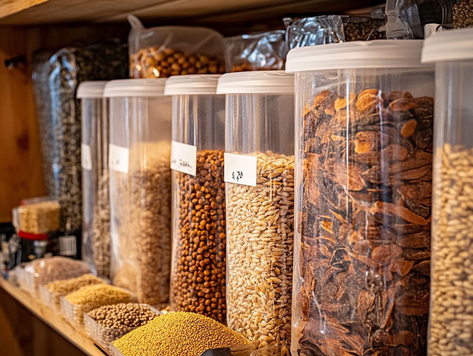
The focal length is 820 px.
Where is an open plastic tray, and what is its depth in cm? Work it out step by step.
Location: (108, 333)
Edges: (87, 335), (161, 313)
Apparent span = sqrt((161 - 87)**2 + (335 - 313)**2) = 77 px
Actual span ~ 8.5 cm
Depth = focal length * actual span / apparent span = 820 * 8.5 / 77 = 90.5 cm
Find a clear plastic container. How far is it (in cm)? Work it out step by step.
Location: (258, 203)
Edges: (258, 73), (260, 347)
Apparent span = sqrt((260 - 258)**2 + (347 - 73)**2) = 274 px
Actual span ~ 27.0 cm
Depth = focal length * actual span / apparent span = 820 * 27.0 / 274 = 80.8 cm
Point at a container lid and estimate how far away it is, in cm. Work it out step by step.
Location: (356, 55)
Edges: (287, 59), (420, 51)
Apparent span = sqrt((420 - 287)**2 + (59 - 51)**2) = 133 px
Actual span ~ 11.0 cm
Depth = focal length * actual span / apparent span = 820 * 11.0 / 133 = 67.8 cm
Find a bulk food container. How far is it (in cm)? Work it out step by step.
Location: (362, 198)
Edges: (360, 354), (364, 42)
Apparent span = sqrt((364 - 360)**2 + (354 - 42)**2) = 312 px
Actual span ~ 26.4 cm
Depth = focal length * actual span / apparent span = 820 * 26.4 / 312 = 69.4 cm
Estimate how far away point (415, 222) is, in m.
0.683
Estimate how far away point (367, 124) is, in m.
0.683
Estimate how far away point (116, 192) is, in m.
1.057
